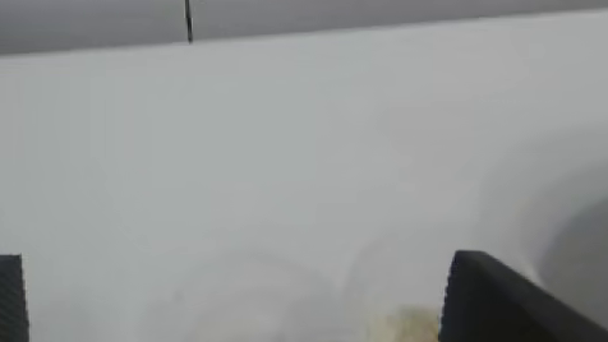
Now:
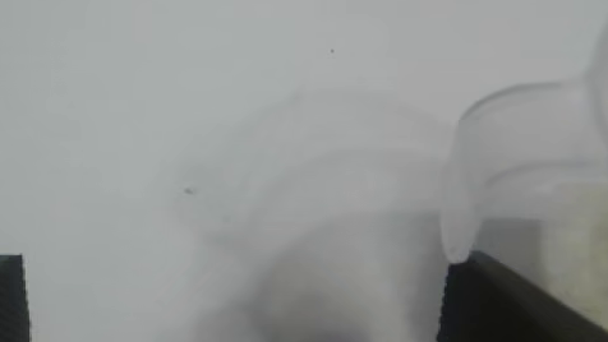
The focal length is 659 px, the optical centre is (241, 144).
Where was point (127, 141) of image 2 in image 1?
[144, 262]
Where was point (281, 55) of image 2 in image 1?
[255, 213]
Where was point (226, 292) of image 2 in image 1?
out of view
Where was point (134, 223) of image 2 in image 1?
[145, 319]
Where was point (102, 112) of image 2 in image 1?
[129, 241]
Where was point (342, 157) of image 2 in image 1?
[287, 289]
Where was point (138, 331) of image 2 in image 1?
out of view
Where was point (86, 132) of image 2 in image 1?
[117, 253]
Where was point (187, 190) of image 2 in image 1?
[182, 300]
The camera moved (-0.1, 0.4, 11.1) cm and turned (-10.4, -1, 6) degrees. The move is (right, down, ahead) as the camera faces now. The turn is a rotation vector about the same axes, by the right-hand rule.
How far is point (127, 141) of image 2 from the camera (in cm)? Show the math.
In image 1: (144, 262)
Lens distortion: small
With the camera's turn undone = (144, 262) rotated by (10.4, 1, -6) degrees = (164, 150)
Parallax in x = 164 - 127 = 37 px
Pixels from centre = 164 - 241 = -77 px
Depth = (focal length * move right - pixels from centre * move ahead) / parallax = (659 * (-0.1) - (-77) * 11.1) / 37 = (-65.9 - (-854.7)) / 37 = 788.8 / 37 = 21.3 cm
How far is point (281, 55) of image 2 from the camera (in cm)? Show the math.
In image 1: (255, 213)
Lens distortion: small
With the camera's turn undone = (255, 213) rotated by (10.4, 1, -6) degrees = (267, 91)
Parallax in y = 91 - 55 = 36 px
Pixels from centre = 91 - 144 = -53 px
Depth = (focal length * move down - pixels from centre * move ahead) / parallax = (659 * 0.4 - (-53) * 11.1) / 36 = (263.6 - (-588.3)) / 36 = 851.9 / 36 = 23.7 cm
